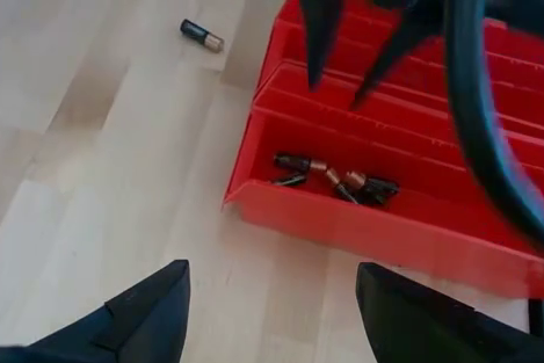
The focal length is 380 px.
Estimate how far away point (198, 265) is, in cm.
32.1
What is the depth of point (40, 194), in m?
0.329
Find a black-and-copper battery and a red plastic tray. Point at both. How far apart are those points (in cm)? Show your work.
Black-and-copper battery: pixel (195, 33), depth ≈ 39.8 cm
Red plastic tray: pixel (437, 232), depth ≈ 24.2 cm
Offset in the image plane ≈ 26.6 cm
Depth offset = 39.8 - 24.2 = 15.6 cm
Distance = √(offset in the image plane² + depth offset²) = √(26.6² + 15.6²) = 30.8 cm
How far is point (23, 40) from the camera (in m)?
0.386
